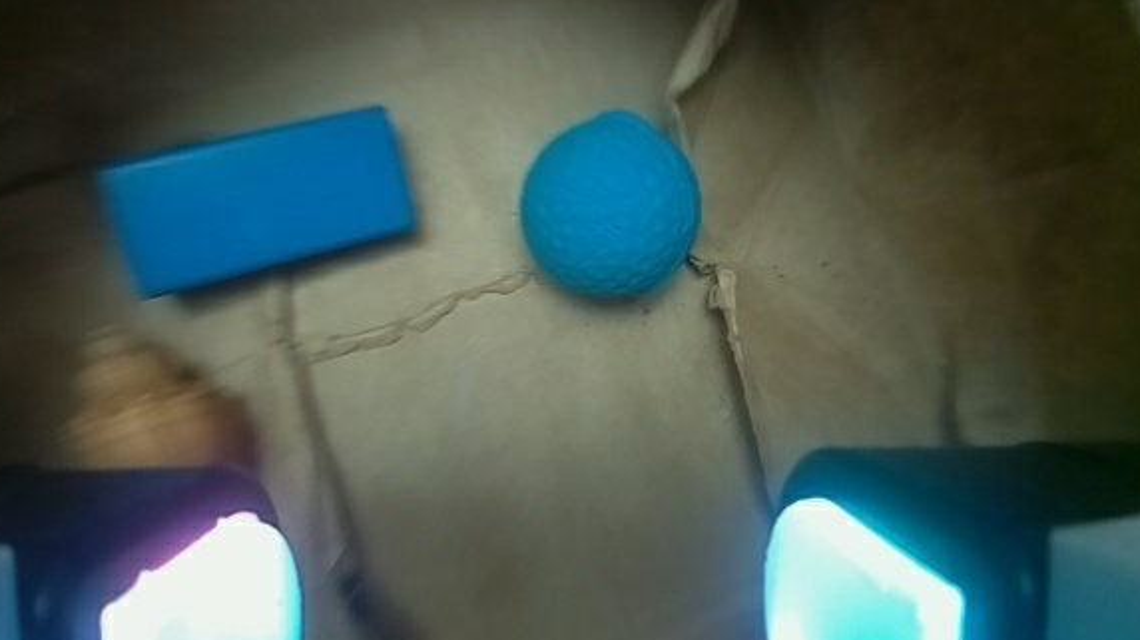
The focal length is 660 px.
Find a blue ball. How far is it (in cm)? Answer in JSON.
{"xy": [610, 206], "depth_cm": 13.6}
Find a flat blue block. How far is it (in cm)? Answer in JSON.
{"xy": [260, 202], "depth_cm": 14.4}
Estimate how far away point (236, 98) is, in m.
0.160
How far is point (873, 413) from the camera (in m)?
0.170
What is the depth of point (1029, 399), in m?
0.148
